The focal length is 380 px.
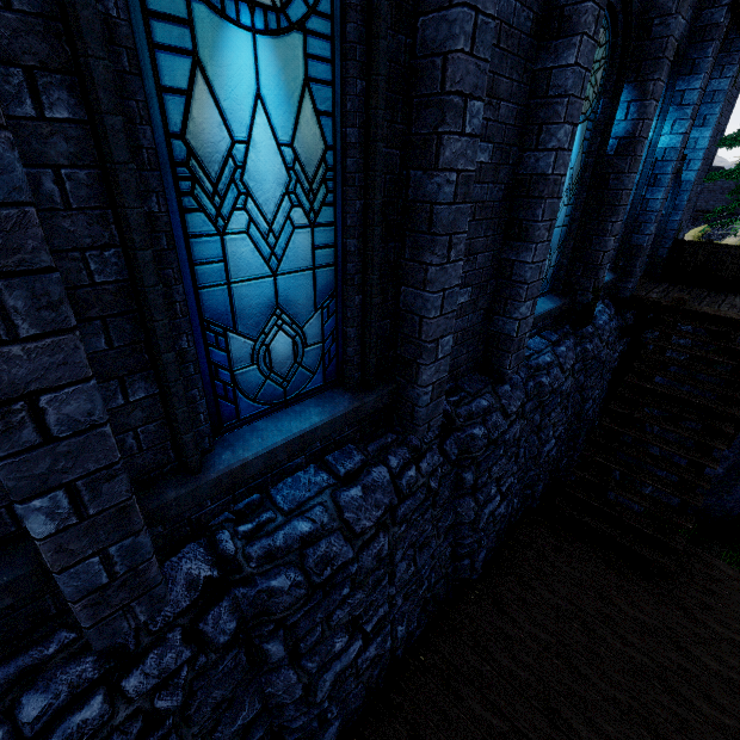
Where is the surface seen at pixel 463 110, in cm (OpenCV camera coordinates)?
(70, -194, 286)

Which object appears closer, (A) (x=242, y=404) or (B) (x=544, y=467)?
(A) (x=242, y=404)

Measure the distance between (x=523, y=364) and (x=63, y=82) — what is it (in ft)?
19.7

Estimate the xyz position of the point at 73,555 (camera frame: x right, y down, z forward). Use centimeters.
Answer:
(-151, 95, 195)

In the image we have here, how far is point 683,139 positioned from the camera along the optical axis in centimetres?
771

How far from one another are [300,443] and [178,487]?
98 centimetres

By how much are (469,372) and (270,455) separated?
334 centimetres

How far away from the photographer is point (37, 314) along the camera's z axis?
1.52 meters

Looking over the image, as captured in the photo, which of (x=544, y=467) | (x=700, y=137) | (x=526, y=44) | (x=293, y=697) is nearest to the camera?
(x=293, y=697)

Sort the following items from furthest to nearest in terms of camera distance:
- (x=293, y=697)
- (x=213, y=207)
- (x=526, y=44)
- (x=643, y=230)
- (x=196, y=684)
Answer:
(x=643, y=230) > (x=526, y=44) > (x=293, y=697) > (x=196, y=684) > (x=213, y=207)

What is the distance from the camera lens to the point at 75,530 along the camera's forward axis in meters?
1.91

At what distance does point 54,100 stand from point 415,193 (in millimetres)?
2374

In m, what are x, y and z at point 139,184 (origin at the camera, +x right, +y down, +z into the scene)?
(-1.15, -0.93, 1.90)

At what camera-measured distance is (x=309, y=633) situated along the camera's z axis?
3413 mm

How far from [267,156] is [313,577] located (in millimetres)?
3232

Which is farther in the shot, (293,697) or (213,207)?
(293,697)

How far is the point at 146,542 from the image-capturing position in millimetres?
2215

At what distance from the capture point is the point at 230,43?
6.89 feet

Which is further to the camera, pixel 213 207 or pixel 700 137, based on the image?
pixel 700 137

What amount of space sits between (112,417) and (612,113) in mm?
7392

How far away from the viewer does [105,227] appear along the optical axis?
1928 millimetres

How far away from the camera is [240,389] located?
291 centimetres

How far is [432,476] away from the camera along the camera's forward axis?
4.49m
